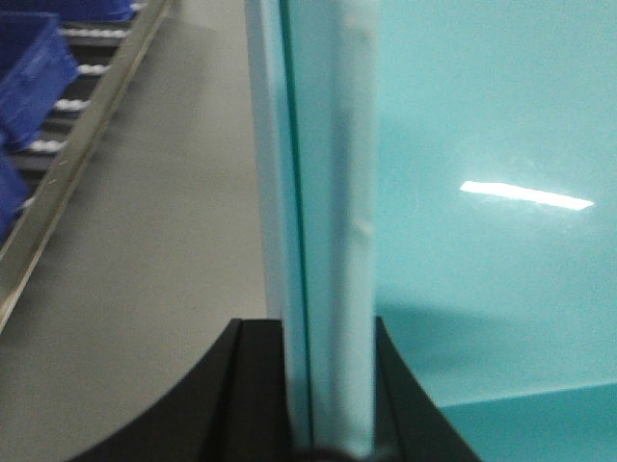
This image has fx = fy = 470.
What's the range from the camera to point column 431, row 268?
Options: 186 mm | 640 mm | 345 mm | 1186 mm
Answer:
186 mm
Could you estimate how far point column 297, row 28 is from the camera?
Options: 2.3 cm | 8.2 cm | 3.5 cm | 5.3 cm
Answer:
8.2 cm
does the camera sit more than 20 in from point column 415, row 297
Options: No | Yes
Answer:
No
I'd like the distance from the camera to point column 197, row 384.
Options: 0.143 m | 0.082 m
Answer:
0.082 m
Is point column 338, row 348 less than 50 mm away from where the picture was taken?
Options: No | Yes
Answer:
No
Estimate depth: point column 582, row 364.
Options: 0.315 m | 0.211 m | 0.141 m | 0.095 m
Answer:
0.211 m
